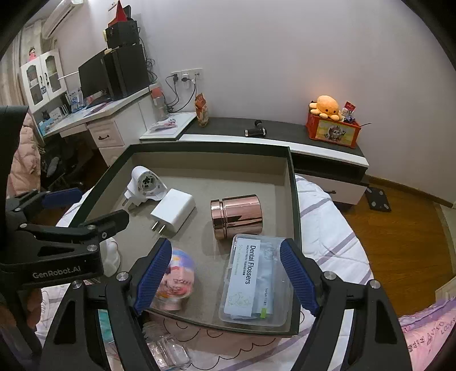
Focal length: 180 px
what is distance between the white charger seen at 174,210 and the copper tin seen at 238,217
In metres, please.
0.084 metres
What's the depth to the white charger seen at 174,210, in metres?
0.213 metres
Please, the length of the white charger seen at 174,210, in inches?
2.5 inches
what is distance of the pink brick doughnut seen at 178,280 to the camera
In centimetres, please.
14.0 centimetres
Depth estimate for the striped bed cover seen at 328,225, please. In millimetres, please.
204 millimetres
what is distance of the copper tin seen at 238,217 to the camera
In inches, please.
7.0 inches
